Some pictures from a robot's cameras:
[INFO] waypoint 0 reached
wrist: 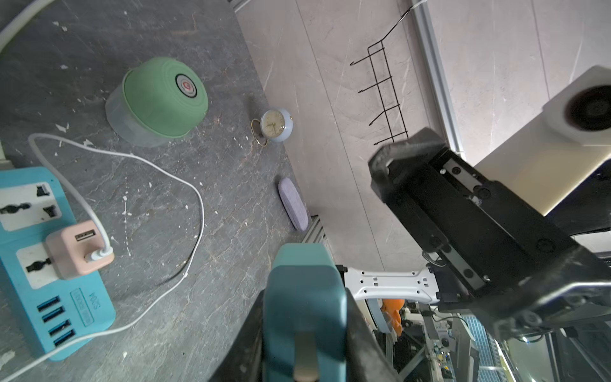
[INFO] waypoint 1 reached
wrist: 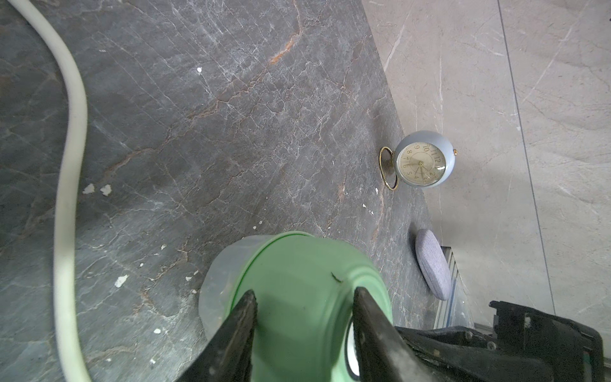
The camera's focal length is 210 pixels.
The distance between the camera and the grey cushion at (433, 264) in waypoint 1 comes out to 39.9 cm.
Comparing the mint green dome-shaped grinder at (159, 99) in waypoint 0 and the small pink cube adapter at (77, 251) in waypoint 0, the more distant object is the mint green dome-shaped grinder.
